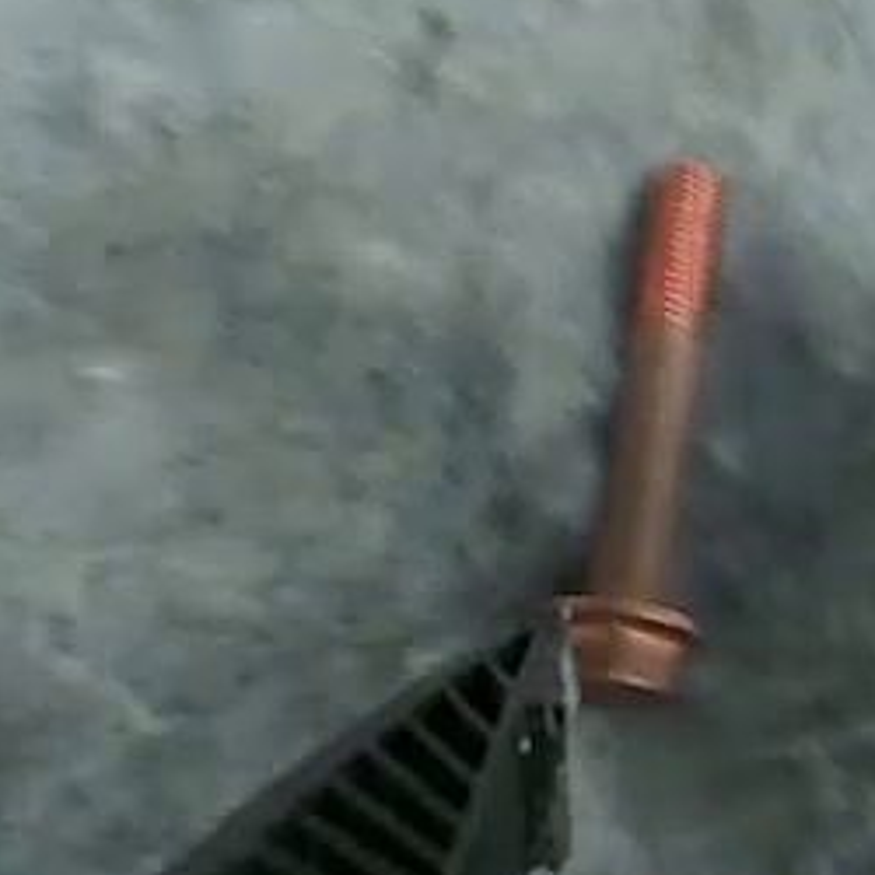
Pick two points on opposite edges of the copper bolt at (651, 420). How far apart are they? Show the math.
Physical span ≈ 7.6 cm
Edges: (632, 694), (669, 166)
Span in pixels = √((669 - 632)² + (694 - 166)²) = 529 px
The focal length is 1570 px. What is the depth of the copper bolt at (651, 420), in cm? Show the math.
Distance = focal length × physical span / span in pixels = 1570 × 7.6 / 529 = 22.6 cm
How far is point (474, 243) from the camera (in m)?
0.22
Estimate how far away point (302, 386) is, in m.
0.21
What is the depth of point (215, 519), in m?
0.21
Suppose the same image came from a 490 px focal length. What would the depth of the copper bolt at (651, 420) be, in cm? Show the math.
Distance = focal length × physical span / span in pixels = 490 × 7.6 / 529 = 7.0 cm
